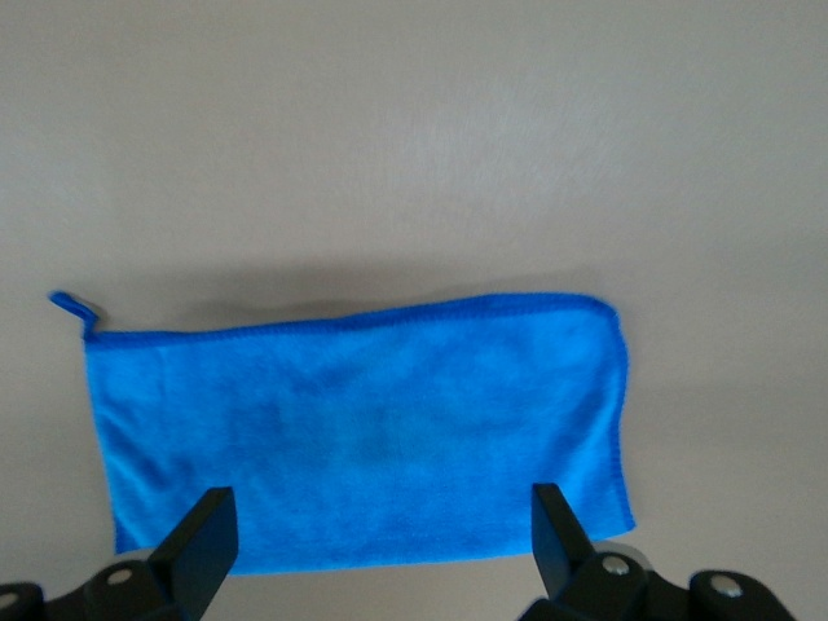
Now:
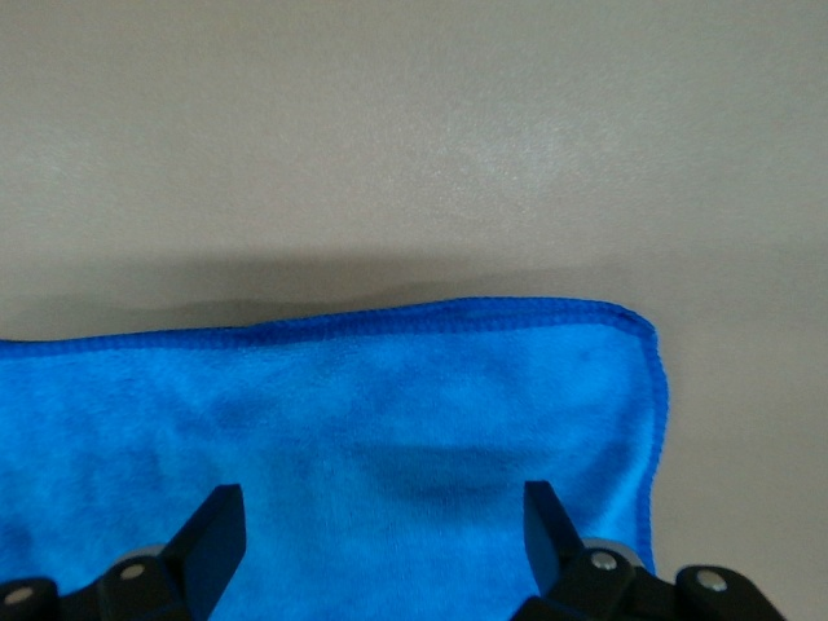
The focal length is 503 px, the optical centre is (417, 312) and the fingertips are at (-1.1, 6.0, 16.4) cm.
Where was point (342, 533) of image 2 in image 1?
[407, 459]
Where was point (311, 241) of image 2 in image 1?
[382, 257]
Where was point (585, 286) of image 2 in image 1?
[570, 283]
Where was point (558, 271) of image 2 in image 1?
[551, 273]
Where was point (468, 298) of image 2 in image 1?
[491, 294]
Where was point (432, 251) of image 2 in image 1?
[465, 261]
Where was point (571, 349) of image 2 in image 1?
[561, 328]
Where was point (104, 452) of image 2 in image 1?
[243, 406]
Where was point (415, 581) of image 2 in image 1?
[458, 492]
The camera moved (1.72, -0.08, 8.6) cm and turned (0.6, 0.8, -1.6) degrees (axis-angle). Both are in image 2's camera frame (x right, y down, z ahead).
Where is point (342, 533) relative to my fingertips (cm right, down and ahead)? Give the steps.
Same point in image 1: (407, 459)
Lens distortion: small
Without the rotation = (407, 459) rotated by (-0.6, -0.8, 1.6) degrees = (396, 464)
Parallax in y = 464 - 533 = -69 px
Pixels from centre = 464 - 312 = 152 px
Depth = (focal length · move down - pixels from centre · move ahead) / parallax = (503 · (-0.08) - 152 · 8.6) / (-69) = (-40.24 - 1307.2) / (-69) = -1347.44 / (-69) = 19.5 cm
Right of the camera = (x - centre x) · depth / focal length = (342 - 417) · 19.5 / 503 = -2.9 cm
Down from the camera = (y - centre y) · depth / focal length = (533 - 312) · 19.5 / 503 = 8.6 cm
From the fingertips = (right, down, depth) - fingertips = (-2.9, 8.6, 19.5) - (-1.1, 6.0, 16.4) = (-1.8, 2.6, 3.1) cm
Would closing now pinch that exact spot? no
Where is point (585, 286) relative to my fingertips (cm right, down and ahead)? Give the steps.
Same point in image 1: (570, 283)
Lens distortion: small
Without the rotation = (570, 283) rotated by (-0.6, -0.8, 1.6) degrees = (563, 293)
Parallax in x = 563 - 585 = -22 px
Pixels from centre = 563 - 417 = 146 px
Depth = (focal length · move right - pixels from centre · move ahead) / parallax = (503 · 1.72 - 146 · 8.6) / (-22) = (865.16 - 1255.6) / (-22) = -390.44 / (-22) = 17.7 cm
Right of the camera = (x - centre x) · depth / focal length = (585 - 417) · 17.7 / 503 = 5.9 cm
Down from the camera = (y - centre y) · depth / focal length = (286 - 312) · 17.7 / 503 = -0.9 cm
From the fingertips = (right, down, depth) - fingertips = (5.9, -0.9, 17.7) - (-1.1, 6.0, 16.4) = (7.0, -6.9, 1.3) cm
Would closing now pinch that exact spot? no
